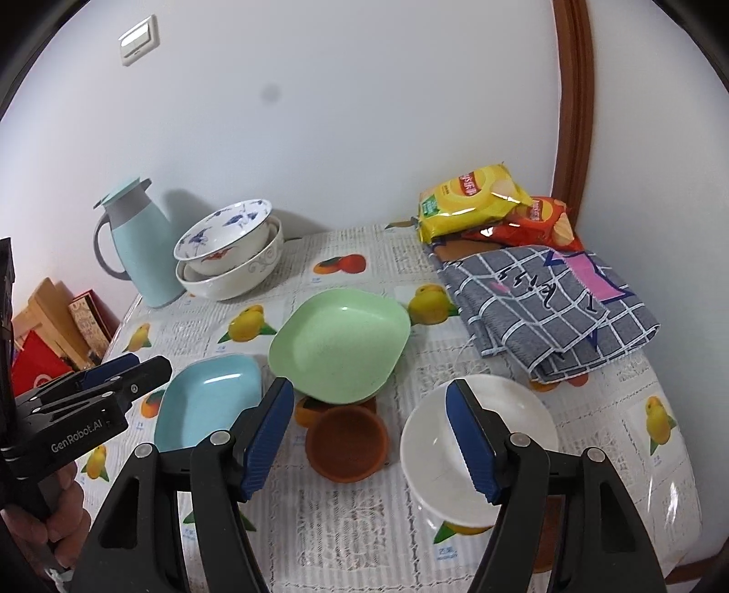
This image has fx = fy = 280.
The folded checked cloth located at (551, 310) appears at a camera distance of 0.28 m.
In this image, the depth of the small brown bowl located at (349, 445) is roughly 0.23 m.
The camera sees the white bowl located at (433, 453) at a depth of 0.20 m.
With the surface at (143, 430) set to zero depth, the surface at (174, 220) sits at 0.21 m.
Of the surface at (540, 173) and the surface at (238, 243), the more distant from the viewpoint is the surface at (540, 173).
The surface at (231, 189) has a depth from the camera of 0.45 m.
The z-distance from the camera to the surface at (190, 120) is 0.34 m.
